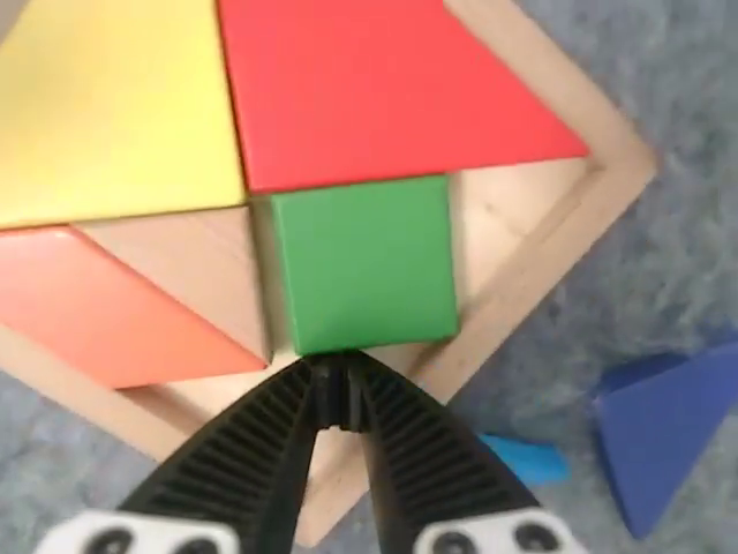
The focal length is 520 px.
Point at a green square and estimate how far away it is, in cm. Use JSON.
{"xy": [362, 259], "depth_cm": 10.9}
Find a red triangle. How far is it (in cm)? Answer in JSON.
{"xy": [370, 81], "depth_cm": 10.0}
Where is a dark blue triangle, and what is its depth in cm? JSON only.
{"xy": [675, 427], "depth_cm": 12.6}
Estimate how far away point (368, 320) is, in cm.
11.3
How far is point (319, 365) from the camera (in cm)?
11.2
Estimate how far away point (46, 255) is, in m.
0.103
